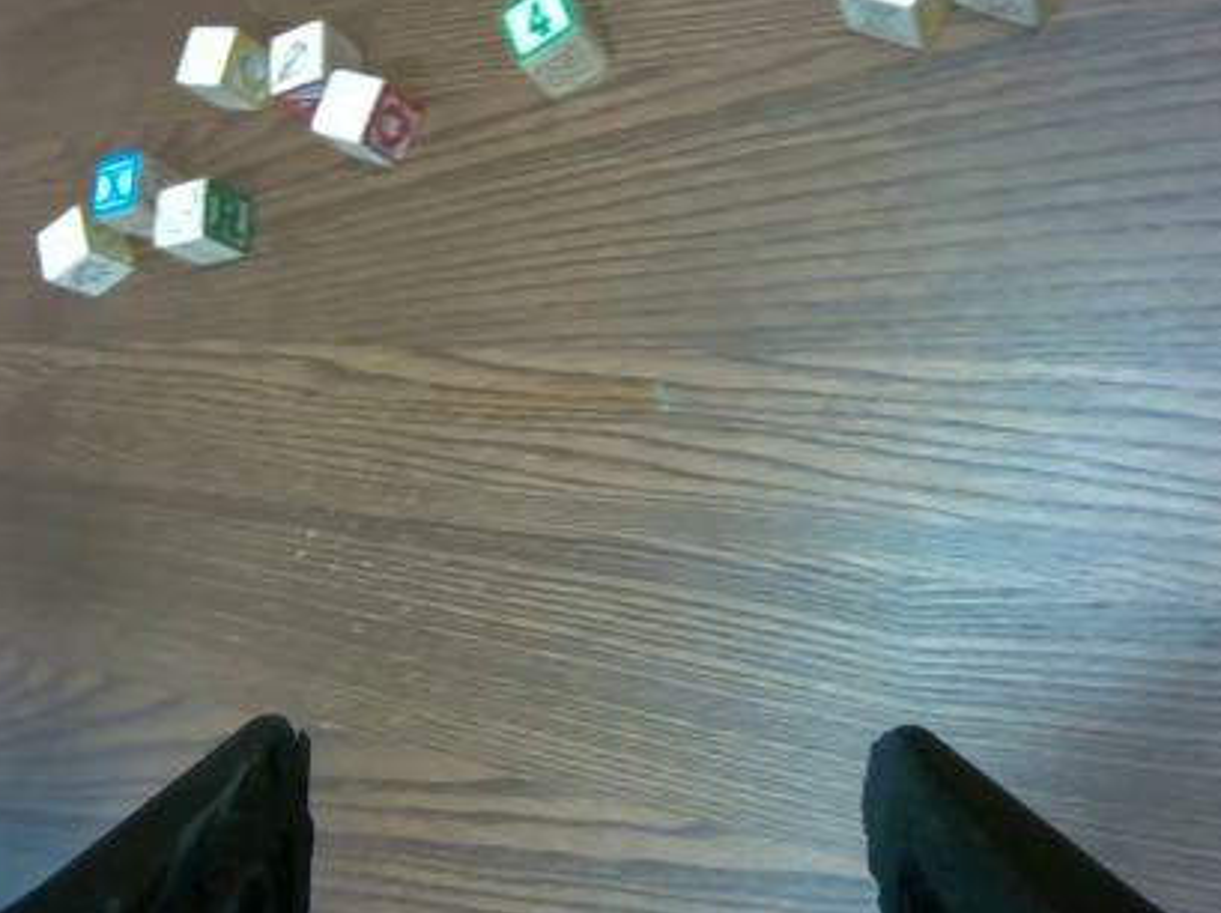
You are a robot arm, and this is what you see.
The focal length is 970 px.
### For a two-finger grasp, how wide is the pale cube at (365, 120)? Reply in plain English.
Something like 4.0 cm.

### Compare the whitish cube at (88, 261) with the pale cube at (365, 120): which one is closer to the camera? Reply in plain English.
The pale cube is the nearer one.

